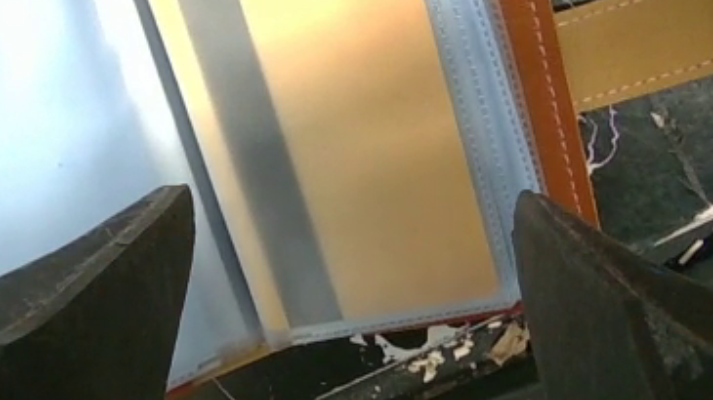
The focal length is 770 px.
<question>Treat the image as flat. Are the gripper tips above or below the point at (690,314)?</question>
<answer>The gripper tips appear above the point at (690,314) in the image.</answer>
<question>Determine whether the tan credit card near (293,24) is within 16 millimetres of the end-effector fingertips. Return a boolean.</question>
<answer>False</answer>
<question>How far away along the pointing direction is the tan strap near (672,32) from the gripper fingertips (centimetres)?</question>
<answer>3.1 centimetres or so.</answer>
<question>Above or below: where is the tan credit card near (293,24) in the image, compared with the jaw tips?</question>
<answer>The tan credit card near (293,24) appears above the jaw tips in the image.</answer>
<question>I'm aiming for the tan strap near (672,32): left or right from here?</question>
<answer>From what I can see, right.</answer>
